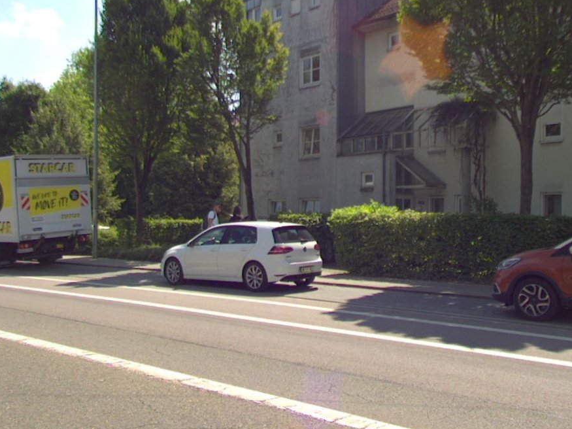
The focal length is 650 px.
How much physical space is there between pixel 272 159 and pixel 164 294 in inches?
557

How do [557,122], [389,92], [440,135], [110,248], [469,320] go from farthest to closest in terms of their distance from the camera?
[110,248] → [389,92] → [440,135] → [557,122] → [469,320]

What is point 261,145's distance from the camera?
27854 mm

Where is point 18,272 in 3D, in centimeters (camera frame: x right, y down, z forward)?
(-850, 179, 2085)

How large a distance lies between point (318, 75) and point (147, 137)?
22.7 ft

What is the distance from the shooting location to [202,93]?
20.9 metres

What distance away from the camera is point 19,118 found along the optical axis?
156 feet

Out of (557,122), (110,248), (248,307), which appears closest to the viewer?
(248,307)

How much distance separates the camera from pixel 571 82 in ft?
51.9

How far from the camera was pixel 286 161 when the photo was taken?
26.6 metres

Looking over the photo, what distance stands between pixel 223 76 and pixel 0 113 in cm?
3385

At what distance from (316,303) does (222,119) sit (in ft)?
33.4

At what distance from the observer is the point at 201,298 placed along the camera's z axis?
13.0 metres

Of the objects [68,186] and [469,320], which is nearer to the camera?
[469,320]

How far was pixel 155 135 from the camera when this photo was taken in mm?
25037

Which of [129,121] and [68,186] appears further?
[129,121]

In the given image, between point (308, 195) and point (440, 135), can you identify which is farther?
point (308, 195)

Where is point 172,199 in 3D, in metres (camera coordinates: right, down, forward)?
(-6.96, -0.93, 40.08)

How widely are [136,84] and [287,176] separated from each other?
7156 mm

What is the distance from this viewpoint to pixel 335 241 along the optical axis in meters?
20.9

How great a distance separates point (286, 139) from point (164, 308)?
53.3 ft

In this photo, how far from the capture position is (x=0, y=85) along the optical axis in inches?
1961

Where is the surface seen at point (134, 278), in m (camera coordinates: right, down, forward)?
(-4.14, 1.70, 17.93)
